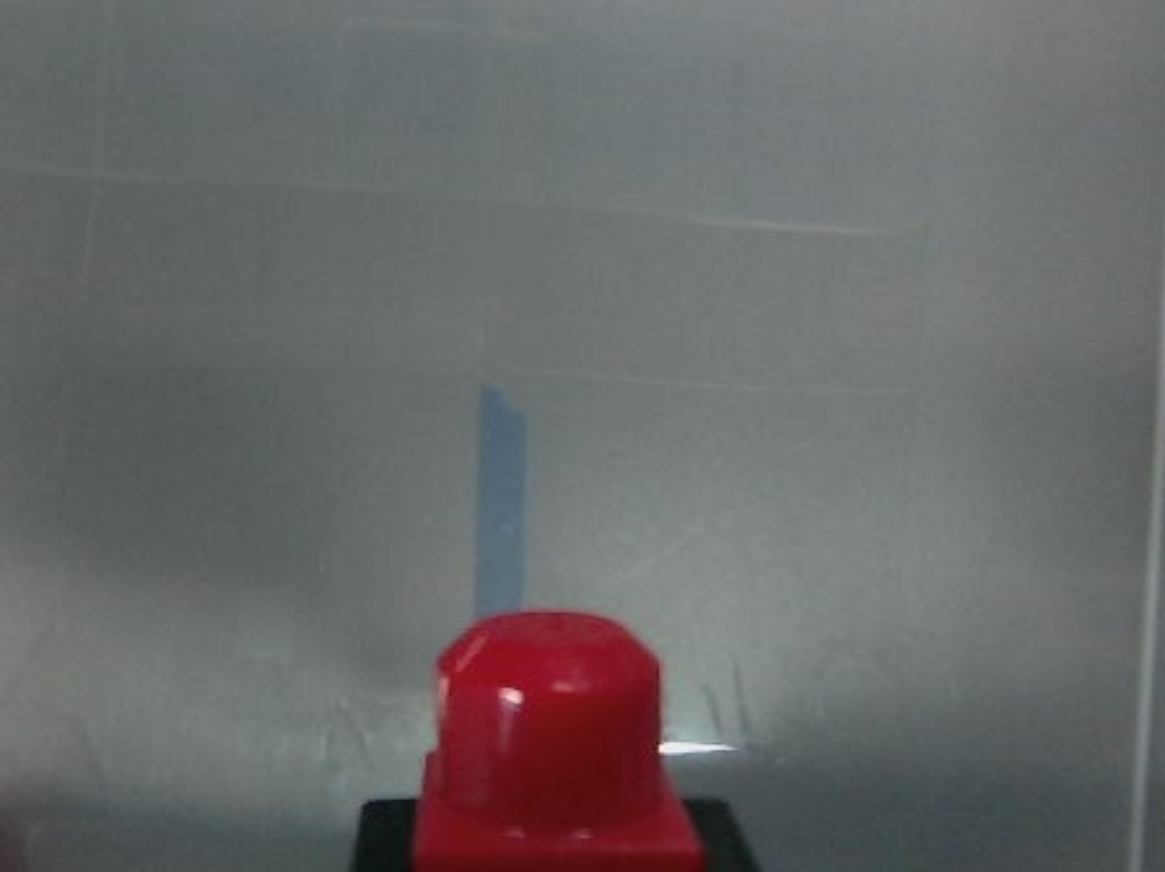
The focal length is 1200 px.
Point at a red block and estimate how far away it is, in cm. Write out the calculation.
Pixel: (556, 860)
Edges: (416, 830), (694, 830)
Size in pixels = 694 - 416 = 278 px
Actual size ≈ 3.3 cm
Depth = focal length * actual size / size in pixels = 1200 * 3.3 / 278 = 14.2 cm
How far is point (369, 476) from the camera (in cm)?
24.6
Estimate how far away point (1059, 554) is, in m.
0.26
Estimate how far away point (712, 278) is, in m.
0.25
